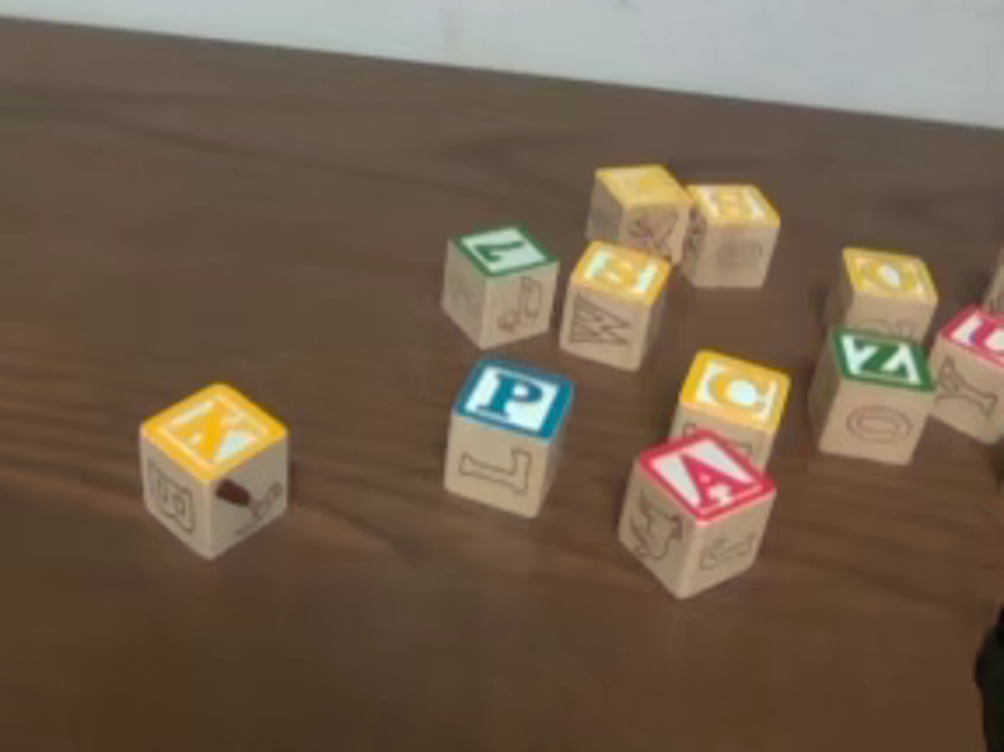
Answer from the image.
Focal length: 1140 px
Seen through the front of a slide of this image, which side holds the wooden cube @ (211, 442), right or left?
Left.
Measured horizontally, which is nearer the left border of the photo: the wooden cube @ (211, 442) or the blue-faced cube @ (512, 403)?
The wooden cube.
